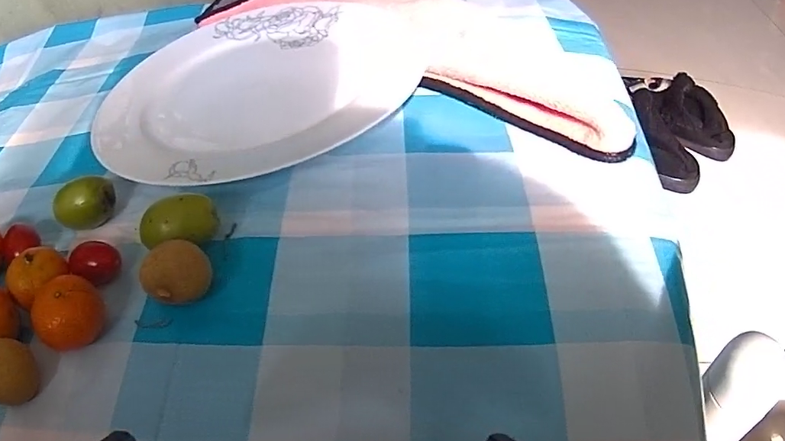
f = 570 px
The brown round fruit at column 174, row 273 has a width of 0.031 m.
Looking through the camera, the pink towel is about 0.282 m away.
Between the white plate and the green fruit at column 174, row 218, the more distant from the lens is the white plate.
